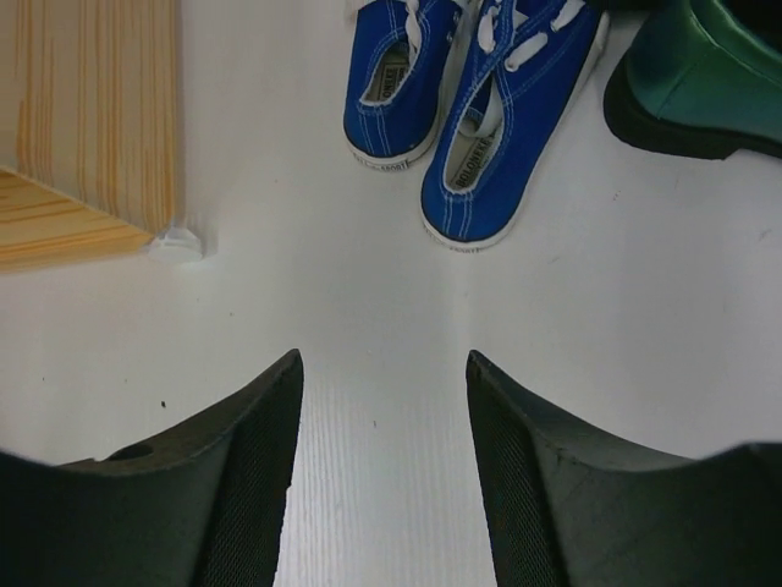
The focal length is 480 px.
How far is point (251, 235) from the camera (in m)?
0.355
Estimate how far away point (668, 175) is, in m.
0.323
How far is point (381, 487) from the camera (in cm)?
31.3
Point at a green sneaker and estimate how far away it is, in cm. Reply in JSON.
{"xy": [693, 91], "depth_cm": 26.8}
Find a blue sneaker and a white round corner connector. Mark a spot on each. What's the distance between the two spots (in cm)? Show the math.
Blue sneaker: pixel (535, 49), depth ≈ 28.8 cm
White round corner connector: pixel (175, 245), depth ≈ 33.0 cm
Offset in the image plane ≈ 26.4 cm
Depth offset = 33.0 − 28.8 = 4.2 cm
Distance = √(offset in the image plane² + depth offset²) = √(26.4² + 4.2²) = 26.7 cm
